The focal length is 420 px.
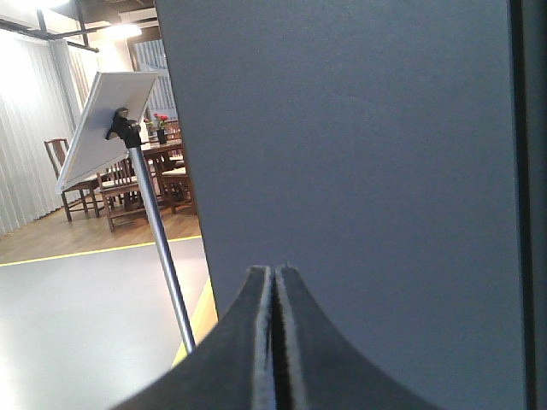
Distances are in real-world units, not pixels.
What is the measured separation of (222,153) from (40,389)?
82.64 inches

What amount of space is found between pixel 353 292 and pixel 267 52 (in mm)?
315

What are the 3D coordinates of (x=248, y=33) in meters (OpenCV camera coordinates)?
(-0.023, -0.169, 0.465)

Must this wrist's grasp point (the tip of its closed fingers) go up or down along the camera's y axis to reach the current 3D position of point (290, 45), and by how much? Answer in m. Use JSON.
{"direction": "up", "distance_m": 0.186}

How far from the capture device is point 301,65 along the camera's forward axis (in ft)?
1.536

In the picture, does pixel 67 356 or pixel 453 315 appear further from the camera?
pixel 67 356

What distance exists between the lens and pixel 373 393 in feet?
0.207

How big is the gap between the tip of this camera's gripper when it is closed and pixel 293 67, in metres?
0.388

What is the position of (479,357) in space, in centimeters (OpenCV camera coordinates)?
(26.1, 20.8, 53.6)

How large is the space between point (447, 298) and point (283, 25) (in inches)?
14.73

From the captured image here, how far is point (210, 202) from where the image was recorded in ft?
1.729

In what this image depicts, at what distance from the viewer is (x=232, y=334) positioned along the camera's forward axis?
0.082m

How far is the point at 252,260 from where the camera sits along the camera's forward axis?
542mm

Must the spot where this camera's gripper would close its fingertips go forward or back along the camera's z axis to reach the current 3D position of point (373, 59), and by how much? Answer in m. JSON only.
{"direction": "forward", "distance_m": 0.332}

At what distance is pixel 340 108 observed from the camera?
0.478 metres

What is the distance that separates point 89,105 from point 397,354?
0.627 meters

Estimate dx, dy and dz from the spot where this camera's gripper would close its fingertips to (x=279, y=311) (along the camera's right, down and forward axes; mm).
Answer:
(2, -3, -26)

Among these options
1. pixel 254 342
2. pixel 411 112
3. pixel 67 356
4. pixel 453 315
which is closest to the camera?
pixel 254 342

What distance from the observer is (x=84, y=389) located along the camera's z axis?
1.973 metres

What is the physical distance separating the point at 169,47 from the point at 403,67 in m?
0.254

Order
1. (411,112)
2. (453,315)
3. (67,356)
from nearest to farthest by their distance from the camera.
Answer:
(411,112)
(453,315)
(67,356)

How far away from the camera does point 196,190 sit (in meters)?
0.522

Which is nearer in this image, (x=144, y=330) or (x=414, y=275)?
(x=414, y=275)

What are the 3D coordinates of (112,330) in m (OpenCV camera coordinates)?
(-0.907, 0.810, 2.499)

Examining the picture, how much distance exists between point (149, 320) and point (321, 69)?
7.708 feet

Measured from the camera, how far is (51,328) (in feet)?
8.889
